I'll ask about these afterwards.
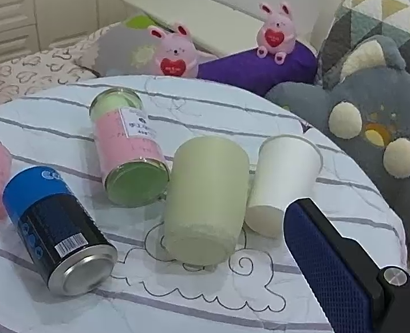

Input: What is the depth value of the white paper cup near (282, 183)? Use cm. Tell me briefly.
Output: 32.7 cm or so.
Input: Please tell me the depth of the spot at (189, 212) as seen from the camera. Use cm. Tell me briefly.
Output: 28.9 cm from the camera.
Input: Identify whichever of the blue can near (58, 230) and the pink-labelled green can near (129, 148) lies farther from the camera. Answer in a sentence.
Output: My answer is the pink-labelled green can.
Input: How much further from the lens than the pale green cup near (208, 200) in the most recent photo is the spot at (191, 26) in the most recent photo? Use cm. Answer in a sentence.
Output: The spot at (191, 26) in the most recent photo sits 106.7 cm further back.
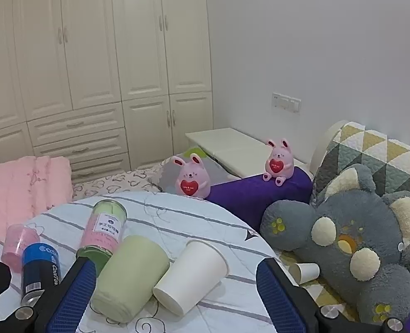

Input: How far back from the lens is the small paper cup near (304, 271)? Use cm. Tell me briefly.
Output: Looks like 69.2 cm.
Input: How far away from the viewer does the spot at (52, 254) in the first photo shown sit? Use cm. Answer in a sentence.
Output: It's about 24.4 cm away.
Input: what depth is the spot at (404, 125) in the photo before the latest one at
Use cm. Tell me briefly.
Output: 74.5 cm or so.
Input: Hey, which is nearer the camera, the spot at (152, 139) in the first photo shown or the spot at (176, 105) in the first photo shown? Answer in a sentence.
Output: The spot at (152, 139) in the first photo shown is closer.
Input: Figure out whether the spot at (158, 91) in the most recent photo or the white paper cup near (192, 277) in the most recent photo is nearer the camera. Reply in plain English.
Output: Going with the white paper cup near (192, 277) in the most recent photo.
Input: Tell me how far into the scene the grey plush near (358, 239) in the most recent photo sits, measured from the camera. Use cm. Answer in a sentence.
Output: It's roughly 62.3 cm from the lens.
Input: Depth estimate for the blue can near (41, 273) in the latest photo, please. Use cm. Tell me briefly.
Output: Maybe 27.0 cm.
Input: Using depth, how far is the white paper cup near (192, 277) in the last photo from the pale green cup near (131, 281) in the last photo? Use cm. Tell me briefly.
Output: Somewhere around 7.5 cm.
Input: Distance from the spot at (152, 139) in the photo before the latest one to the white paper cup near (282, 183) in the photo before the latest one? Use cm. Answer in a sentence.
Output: I'd say 13.7 cm.
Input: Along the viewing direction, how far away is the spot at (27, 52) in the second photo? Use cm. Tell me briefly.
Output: Maybe 144.9 cm.
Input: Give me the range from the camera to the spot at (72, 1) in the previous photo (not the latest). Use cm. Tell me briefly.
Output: 177.8 cm, roughly.
